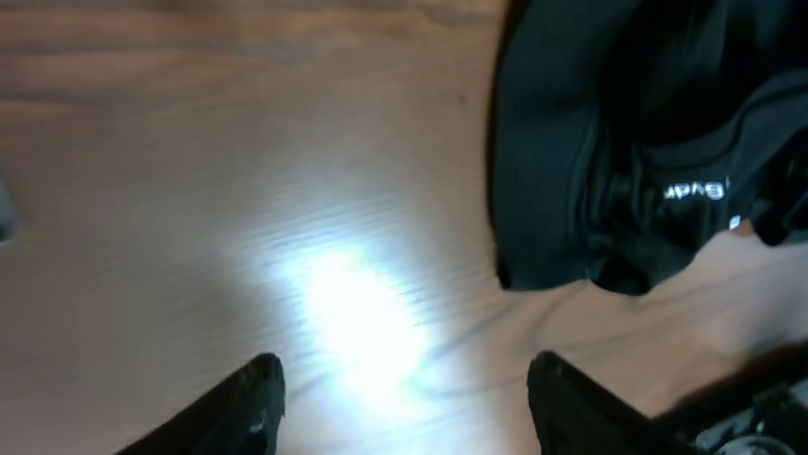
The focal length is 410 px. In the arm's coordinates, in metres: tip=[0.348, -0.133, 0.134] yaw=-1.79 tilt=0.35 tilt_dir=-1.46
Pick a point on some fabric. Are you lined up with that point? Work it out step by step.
Fabric: at (652, 101)
Spot straight below the gripper: (320, 205)
Gap right in the picture: about 0.170 m
Gap up in the picture: about 0.055 m
Picture right, in the arm's axes = (cos(yaw), sin(yaw)) = (cos(-1.79), sin(-1.79)) = (-0.217, -0.976)
Picture up, in the arm's axes = (-sin(yaw), cos(yaw)) = (0.976, -0.217)
Move = gap right * picture right + gap up * picture up = 0.170 * (-0.217, -0.976) + 0.055 * (0.976, -0.217) = (0.017, -0.178) m
Target = tip + move = (0.348, -0.133) + (0.017, -0.178) = (0.365, -0.311) m
Distance to move = sqrt(0.017^2 + (-0.178)^2) = 0.179 m
Lined up (within 0.02 m)? 0.179 >= 0.02, so no
